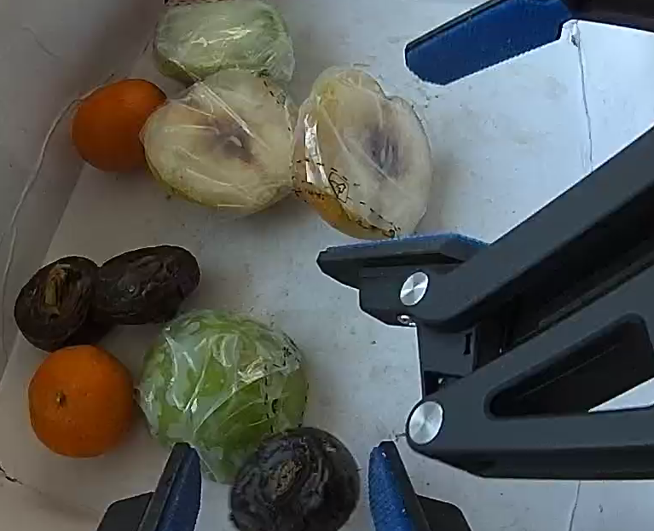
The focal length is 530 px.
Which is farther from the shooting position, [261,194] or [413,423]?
[261,194]

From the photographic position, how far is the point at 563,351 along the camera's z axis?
0.209 ft

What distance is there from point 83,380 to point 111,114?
112mm

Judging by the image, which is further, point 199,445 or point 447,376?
point 199,445

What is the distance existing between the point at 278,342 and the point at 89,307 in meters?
0.073

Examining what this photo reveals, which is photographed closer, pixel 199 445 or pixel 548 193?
pixel 199 445

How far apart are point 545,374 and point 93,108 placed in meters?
0.206

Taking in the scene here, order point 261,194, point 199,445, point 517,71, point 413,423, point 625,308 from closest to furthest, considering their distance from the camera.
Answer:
point 625,308, point 413,423, point 199,445, point 261,194, point 517,71

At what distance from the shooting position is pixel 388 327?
0.636 ft

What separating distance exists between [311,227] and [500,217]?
78mm

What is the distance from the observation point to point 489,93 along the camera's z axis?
23.8 centimetres

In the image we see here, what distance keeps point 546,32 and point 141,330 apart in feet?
0.563

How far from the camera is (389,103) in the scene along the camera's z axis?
189 millimetres

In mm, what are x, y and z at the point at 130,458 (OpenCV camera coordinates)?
(-73, 71, 176)

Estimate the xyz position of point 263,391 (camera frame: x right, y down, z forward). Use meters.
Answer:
(-0.019, 0.039, 0.159)

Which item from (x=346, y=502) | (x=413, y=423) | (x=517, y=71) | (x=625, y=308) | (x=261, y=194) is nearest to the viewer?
(x=625, y=308)

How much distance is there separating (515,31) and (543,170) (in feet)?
0.346

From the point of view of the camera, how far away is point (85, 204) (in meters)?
0.224

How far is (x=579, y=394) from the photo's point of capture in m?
0.065

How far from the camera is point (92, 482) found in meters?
0.172

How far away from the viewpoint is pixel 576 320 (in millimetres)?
63

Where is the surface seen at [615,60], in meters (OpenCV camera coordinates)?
(0.148, -0.109, 0.226)

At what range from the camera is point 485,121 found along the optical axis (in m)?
0.232
